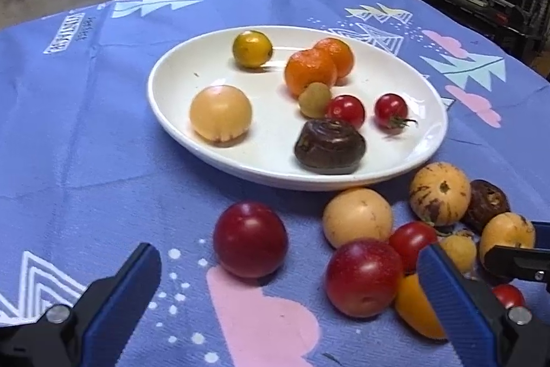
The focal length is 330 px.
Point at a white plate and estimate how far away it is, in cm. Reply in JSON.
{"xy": [202, 62], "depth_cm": 32.2}
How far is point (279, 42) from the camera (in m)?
0.367
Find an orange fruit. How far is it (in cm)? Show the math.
Pixel: (310, 65)
Edges: (284, 78), (333, 62)
Apparent span = sqrt((333 - 284)**2 + (78 - 62)**2) = 52 px
True span ~ 4.6 cm
Depth = focal length * true span / apparent span = 330 * 4.6 / 52 = 29.2 cm
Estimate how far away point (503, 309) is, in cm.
6.9
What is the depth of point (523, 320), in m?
0.061
